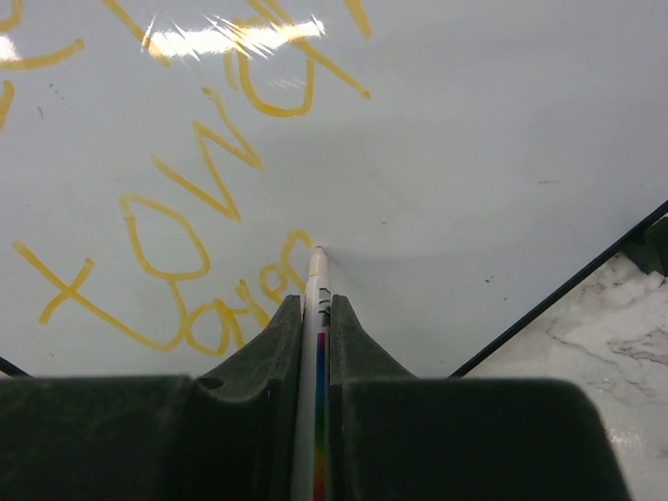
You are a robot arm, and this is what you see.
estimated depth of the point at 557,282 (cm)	22
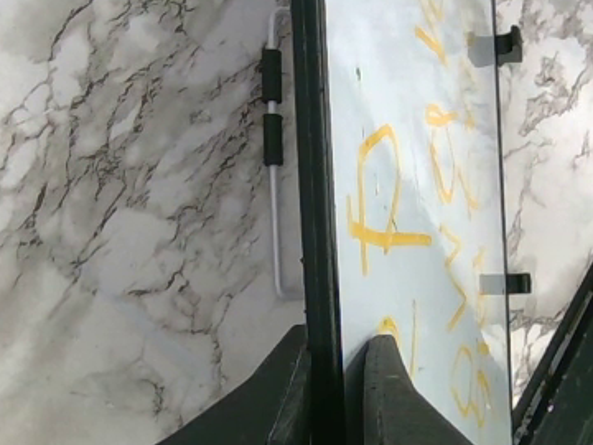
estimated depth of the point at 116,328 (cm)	30
